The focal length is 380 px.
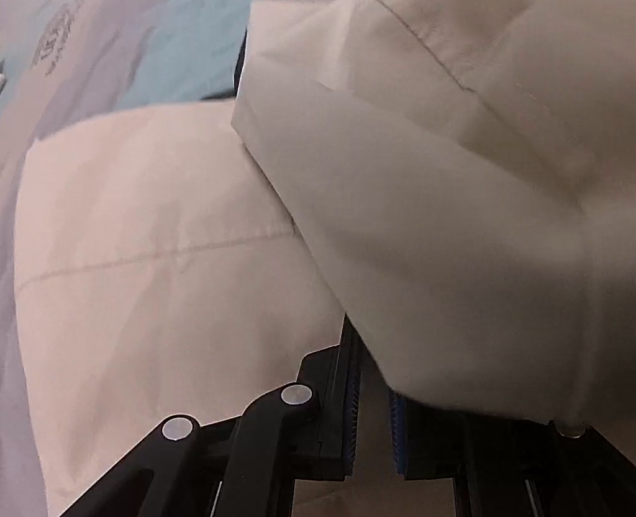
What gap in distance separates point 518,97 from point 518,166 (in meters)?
0.013

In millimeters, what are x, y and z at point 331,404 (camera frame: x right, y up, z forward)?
(2, -31, 78)

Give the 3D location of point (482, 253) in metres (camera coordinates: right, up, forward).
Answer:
(0.026, 0.001, 0.058)

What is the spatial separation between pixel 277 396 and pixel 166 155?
0.399ft

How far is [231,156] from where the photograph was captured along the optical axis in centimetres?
15.7

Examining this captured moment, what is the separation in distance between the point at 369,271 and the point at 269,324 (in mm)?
61

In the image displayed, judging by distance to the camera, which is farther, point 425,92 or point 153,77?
point 153,77

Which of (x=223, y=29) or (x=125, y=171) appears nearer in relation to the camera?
(x=125, y=171)

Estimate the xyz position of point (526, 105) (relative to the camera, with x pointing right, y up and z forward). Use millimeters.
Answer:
(36, 26, 56)

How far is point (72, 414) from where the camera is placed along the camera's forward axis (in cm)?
11.0

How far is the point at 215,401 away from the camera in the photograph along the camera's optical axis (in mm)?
118

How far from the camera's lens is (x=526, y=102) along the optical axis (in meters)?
0.055

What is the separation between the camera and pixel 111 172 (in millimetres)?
153

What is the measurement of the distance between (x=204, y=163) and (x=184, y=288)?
0.056 metres

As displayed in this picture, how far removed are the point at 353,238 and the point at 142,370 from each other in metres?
0.089

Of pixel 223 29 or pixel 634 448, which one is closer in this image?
pixel 634 448

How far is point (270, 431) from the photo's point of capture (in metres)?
0.070

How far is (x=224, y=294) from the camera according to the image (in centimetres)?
13.2

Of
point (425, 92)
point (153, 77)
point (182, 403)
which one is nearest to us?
point (425, 92)

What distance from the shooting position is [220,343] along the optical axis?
0.414ft

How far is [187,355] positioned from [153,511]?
2.93 inches

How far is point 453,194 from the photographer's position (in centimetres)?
6.2

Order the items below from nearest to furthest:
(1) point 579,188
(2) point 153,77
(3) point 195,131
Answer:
(1) point 579,188 → (3) point 195,131 → (2) point 153,77
